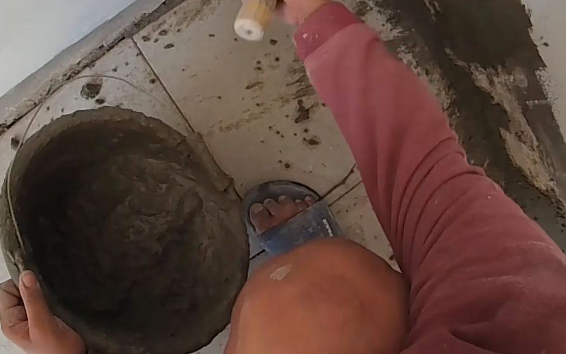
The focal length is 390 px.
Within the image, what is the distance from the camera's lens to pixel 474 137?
24.86 inches

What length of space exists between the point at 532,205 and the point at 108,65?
771 mm

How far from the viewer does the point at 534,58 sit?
39.3 cm

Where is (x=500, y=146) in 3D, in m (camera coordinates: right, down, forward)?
(0.379, -0.030, 0.598)

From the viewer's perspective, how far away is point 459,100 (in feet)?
2.037

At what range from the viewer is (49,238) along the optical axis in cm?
45.0

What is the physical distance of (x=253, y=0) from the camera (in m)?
0.398

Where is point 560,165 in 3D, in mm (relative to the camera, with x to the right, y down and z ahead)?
(410, 14, 467)

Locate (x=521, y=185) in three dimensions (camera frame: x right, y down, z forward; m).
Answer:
(0.430, 0.042, 0.607)

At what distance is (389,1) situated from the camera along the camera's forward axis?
0.582 meters

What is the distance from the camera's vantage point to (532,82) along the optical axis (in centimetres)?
42.4

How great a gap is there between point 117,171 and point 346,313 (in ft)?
1.272

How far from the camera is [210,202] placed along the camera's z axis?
0.478 metres

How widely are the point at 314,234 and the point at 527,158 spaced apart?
0.365 meters

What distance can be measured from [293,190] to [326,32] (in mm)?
267

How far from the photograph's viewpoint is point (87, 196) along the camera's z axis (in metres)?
0.475
